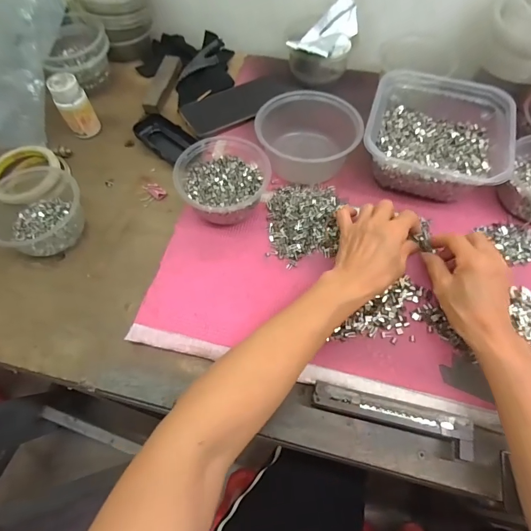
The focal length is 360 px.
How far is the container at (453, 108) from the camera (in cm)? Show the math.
Edge pixels: (363, 137), (515, 137)
True span: about 20.5 cm
Apparent span = 515 - 363 = 152 px
Distance from the camera = focal length * true span / apparent span = 360 * 20.5 / 152 = 48.6 cm
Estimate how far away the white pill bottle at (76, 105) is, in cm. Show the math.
Edge pixels: (56, 73), (90, 137)
True span: about 10.8 cm
Apparent span = sqrt((90 - 56)^2 + (137 - 73)^2) = 72 px
Distance from the camera = focal length * true span / apparent span = 360 * 10.8 / 72 = 54.0 cm
